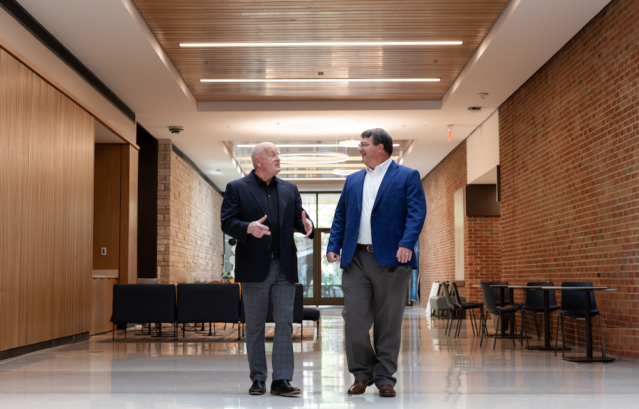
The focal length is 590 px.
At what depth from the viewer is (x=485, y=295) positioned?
753 cm

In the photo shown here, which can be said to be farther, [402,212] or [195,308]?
[195,308]

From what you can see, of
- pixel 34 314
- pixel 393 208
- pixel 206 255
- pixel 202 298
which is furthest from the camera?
pixel 206 255

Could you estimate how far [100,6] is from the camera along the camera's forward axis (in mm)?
6121

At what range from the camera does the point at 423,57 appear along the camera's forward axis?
8.09m

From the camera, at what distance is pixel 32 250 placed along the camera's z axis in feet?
20.3

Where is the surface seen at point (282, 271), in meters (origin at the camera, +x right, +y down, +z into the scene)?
(-0.22, 0.40, 3.54)

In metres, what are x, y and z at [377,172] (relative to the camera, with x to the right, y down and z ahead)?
(0.37, -0.20, 3.75)

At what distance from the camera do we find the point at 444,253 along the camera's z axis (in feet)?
49.0

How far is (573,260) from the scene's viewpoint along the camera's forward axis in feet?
23.5

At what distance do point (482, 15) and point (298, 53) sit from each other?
244 cm

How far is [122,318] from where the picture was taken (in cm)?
754

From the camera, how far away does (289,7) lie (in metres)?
6.53

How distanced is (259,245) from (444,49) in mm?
5305

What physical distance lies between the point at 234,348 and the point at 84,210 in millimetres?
2923

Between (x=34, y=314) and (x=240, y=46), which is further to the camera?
(x=240, y=46)

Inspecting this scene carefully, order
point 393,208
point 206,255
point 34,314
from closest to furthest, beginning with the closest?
1. point 393,208
2. point 34,314
3. point 206,255

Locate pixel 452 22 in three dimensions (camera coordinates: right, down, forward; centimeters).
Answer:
(156, -216, 695)

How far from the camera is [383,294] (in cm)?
354

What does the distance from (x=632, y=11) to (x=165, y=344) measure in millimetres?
6266

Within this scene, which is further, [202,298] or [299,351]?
[202,298]

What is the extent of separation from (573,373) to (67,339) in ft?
18.8

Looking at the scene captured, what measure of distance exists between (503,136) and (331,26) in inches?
169
